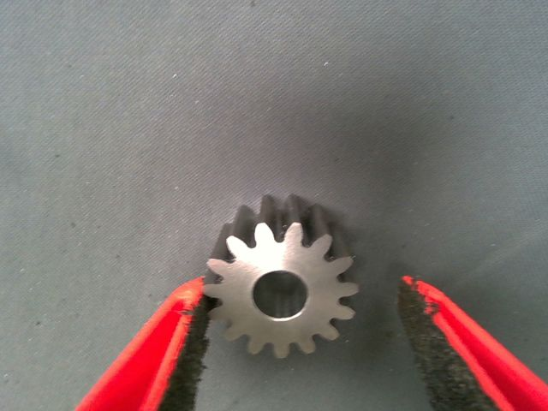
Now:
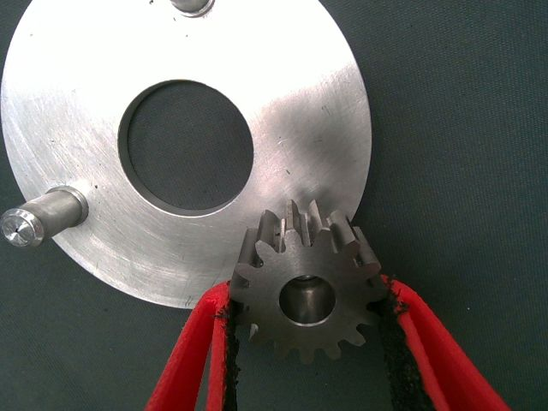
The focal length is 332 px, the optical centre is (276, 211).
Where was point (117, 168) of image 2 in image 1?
out of view
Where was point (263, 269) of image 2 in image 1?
moved
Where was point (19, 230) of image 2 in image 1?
out of view
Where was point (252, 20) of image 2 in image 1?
out of view
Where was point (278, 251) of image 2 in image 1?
moved
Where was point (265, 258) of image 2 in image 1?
moved
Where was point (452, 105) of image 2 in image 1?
out of view
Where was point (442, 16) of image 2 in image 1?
out of view
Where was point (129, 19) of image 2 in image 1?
out of view
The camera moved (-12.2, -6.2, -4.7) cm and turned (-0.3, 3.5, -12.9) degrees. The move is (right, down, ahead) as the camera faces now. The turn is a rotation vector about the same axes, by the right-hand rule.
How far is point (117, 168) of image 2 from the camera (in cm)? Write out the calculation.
Same point in image 1: out of view, so can't triangulate
Depth by eye ≈ 12.4 cm
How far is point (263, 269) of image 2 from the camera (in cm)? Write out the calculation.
Same point in image 1: it moved, so can't triangulate
Depth by eye ≈ 8.2 cm
